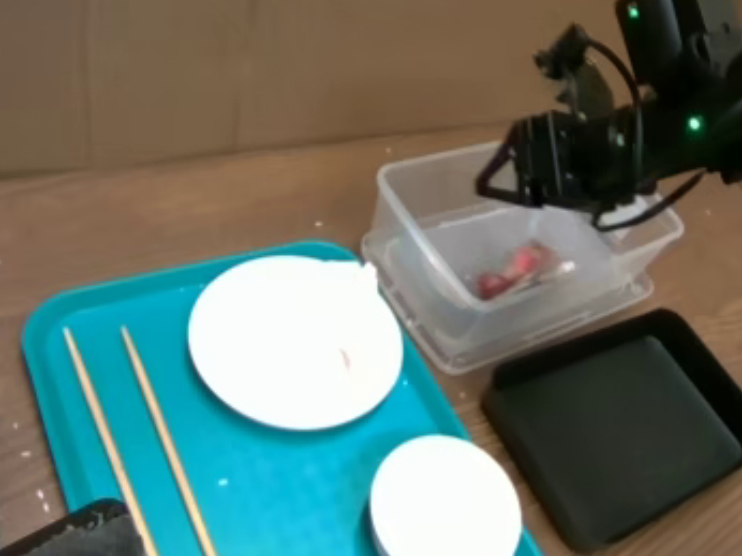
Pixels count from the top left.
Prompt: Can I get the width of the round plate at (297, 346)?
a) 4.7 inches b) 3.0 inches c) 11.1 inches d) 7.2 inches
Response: d

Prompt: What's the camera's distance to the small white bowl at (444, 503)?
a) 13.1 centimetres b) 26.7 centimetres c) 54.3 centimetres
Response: c

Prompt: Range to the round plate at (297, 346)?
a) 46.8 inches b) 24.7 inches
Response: b

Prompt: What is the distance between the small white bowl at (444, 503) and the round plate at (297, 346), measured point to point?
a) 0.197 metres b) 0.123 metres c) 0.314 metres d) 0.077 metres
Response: a

